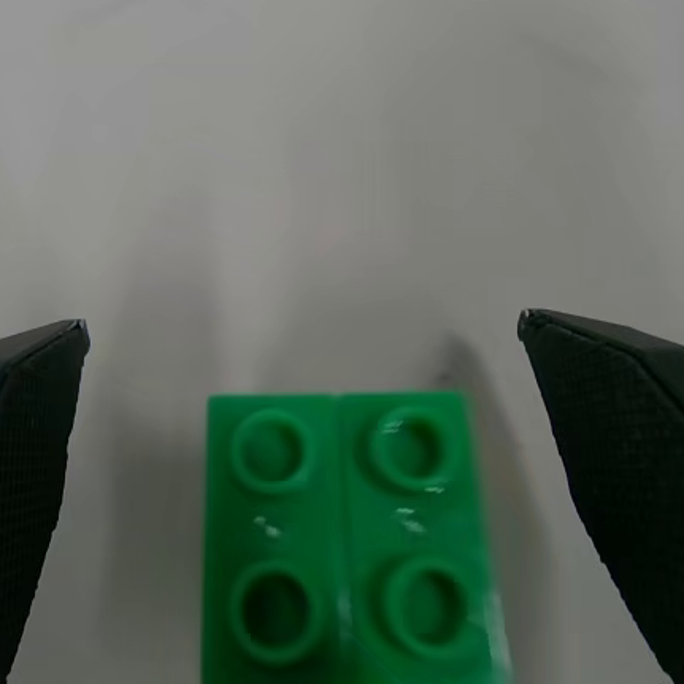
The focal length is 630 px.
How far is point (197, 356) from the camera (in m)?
0.109
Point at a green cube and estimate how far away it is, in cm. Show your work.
Pixel: (348, 564)
Endpoints: (205, 537), (484, 537)
Size in pixels = 484 − 205 = 279 px
True size ≈ 3.1 cm
Depth = focal length × true size / size in pixels = 630 × 3.1 / 279 = 7.0 cm
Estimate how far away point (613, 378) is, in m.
0.076
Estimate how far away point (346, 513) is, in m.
0.072
